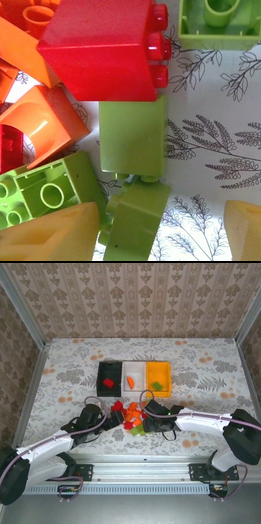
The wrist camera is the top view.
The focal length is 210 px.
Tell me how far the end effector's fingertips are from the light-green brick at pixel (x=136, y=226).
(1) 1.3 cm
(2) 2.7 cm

(1) 1.3 cm

